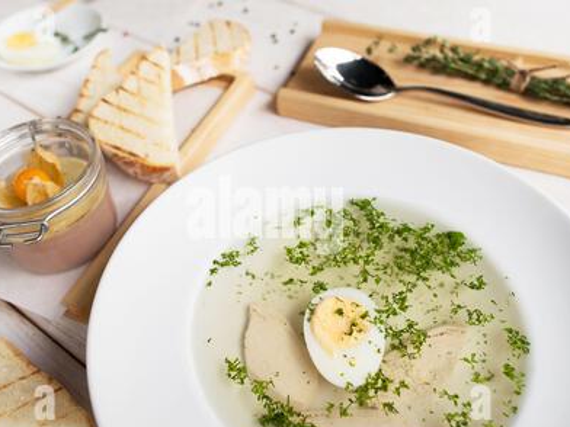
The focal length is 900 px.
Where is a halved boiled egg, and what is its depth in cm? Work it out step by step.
Position in the image: (343, 336)
Edge pixels: (333, 289), (354, 385)
Size in the image = √((354 − 333)² + (385 − 289)²) = 98 px
Real size ≈ 5.4 cm
Depth = focal length × real size ÷ size in the image = 900 × 5.4 ÷ 98 = 49.6 cm
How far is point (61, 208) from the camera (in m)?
0.518
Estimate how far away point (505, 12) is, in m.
0.705
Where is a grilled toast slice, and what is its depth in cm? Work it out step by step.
Position in the image: (140, 121)
Edge pixels: (138, 177), (146, 54)
Size in the image = √((146 − 138)² + (177 − 54)²) = 123 px
Real size ≈ 8.4 cm
Depth = focal length × real size ÷ size in the image = 900 × 8.4 ÷ 123 = 61.5 cm
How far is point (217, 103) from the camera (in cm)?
63.6
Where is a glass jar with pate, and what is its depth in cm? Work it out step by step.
Position in the image: (42, 193)
Edge pixels: (0, 134), (87, 259)
Size in the image = √((87 − 0)² + (259 − 134)²) = 152 px
Real size ≈ 9.2 cm
Depth = focal length × real size ÷ size in the image = 900 × 9.2 ÷ 152 = 54.5 cm
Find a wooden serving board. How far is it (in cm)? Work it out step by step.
Position in the image: (191, 161)
Edge pixels: (66, 312), (249, 77)
Size in the image = √((249 − 66)² + (312 − 77)²) = 298 px
Real size ≈ 20.6 cm
Depth = focal length × real size ÷ size in the image = 900 × 20.6 ÷ 298 = 62.2 cm
